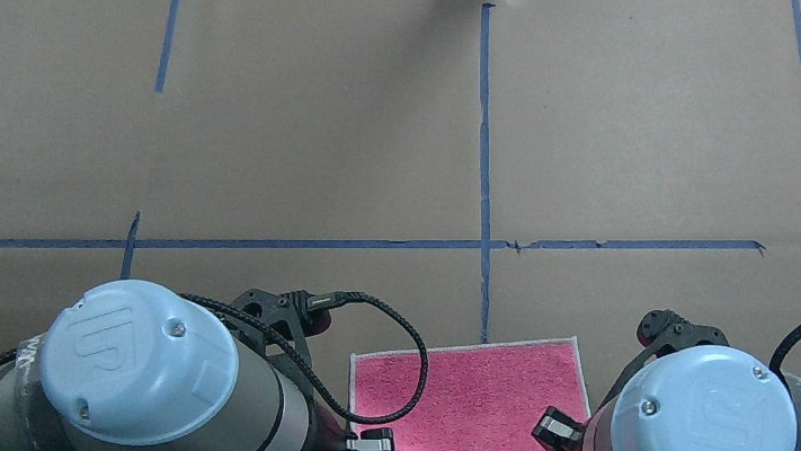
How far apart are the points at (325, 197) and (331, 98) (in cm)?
14.0
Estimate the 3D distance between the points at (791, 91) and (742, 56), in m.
0.075
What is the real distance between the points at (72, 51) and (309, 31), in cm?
29.3
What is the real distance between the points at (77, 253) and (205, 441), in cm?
60.9
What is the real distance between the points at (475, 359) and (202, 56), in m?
0.526
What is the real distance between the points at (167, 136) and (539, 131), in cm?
44.5
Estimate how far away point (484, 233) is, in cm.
90.0
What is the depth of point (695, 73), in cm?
98.3
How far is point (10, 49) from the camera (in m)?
0.985
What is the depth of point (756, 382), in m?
0.361
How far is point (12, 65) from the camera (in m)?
0.979
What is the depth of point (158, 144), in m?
0.938
